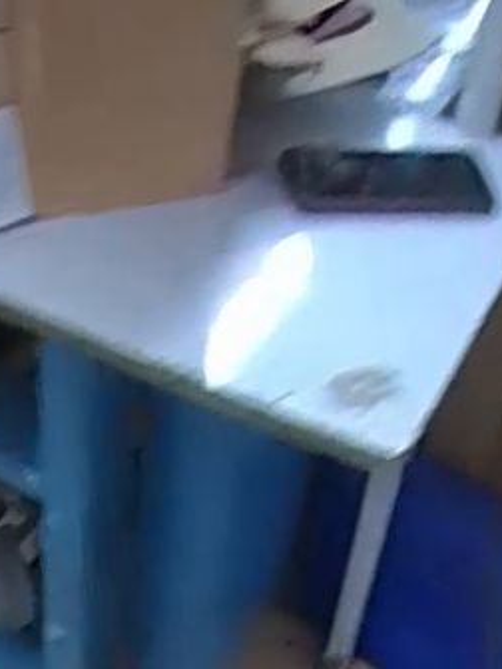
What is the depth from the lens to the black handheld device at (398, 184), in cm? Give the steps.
Opposite edges: (279, 177), (484, 178)
Real size across the line of sight ≈ 16.2 cm
Size in the image = √((484 - 279)² + (178 - 177)²) = 205 px
Focal length ≈ 1180 px
Distance = focal length × real size / size in the image = 1180 × 16.2 / 205 = 93.2 cm
